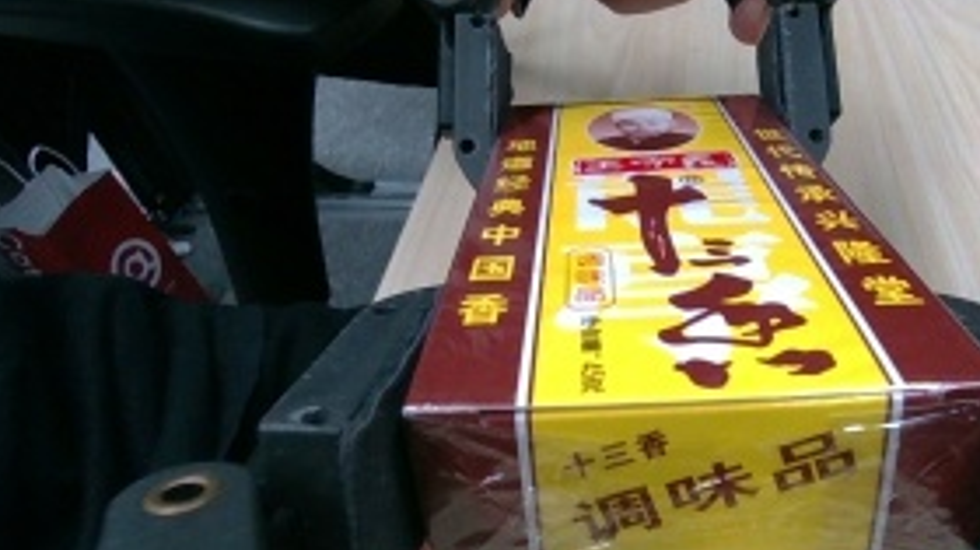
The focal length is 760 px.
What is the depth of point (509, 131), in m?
0.163
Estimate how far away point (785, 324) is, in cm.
8.3
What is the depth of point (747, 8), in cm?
18.5
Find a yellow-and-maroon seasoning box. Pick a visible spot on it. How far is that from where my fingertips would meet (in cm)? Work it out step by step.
Where the fingertips would meet: at (664, 342), depth ~ 11.2 cm
Yellow-and-maroon seasoning box: at (712, 397), depth ~ 7.3 cm
Ahead = object depth - fingertip depth = 7.3 - 11.2 = -3.9 cm
Right of the fingertips ~ 0.1 cm
Down from the fingertips ~ 0.2 cm
Straight-line distance = sqrt(ahead**2 + right**2 + down**2) = sqrt((-3.9)**2 + 0.1**2 + 0.2**2) = 3.9 cm
